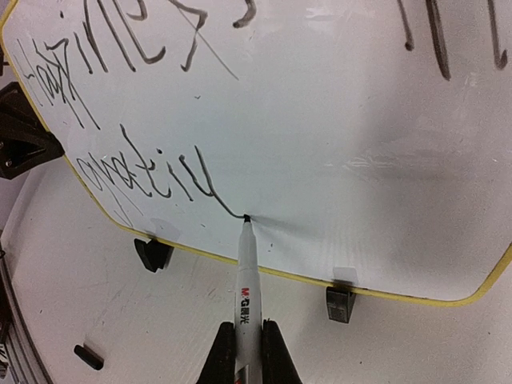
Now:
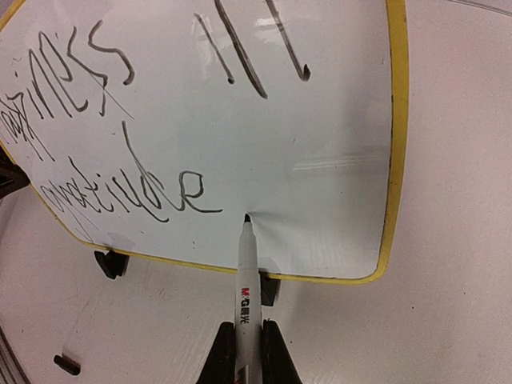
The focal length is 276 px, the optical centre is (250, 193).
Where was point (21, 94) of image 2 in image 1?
[65, 40]
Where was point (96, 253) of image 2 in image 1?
[136, 241]
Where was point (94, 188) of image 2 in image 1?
[148, 167]
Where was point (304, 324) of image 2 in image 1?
[378, 344]
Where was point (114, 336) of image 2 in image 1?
[148, 335]
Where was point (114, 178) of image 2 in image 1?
[181, 157]
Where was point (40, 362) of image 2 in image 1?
[58, 350]
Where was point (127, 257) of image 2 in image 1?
[171, 248]
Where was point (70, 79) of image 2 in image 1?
[142, 17]
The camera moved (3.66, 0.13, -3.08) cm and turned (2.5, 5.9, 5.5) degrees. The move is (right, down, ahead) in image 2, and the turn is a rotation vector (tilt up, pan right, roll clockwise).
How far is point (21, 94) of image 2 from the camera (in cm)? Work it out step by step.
Match in image 1: (65, 40)
Lens distortion: too large to triangulate
Depth ≈ 12.4 cm
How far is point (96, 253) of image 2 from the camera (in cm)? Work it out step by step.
Match in image 1: (136, 241)
Lens distortion: too large to triangulate
Depth ≈ 23.2 cm
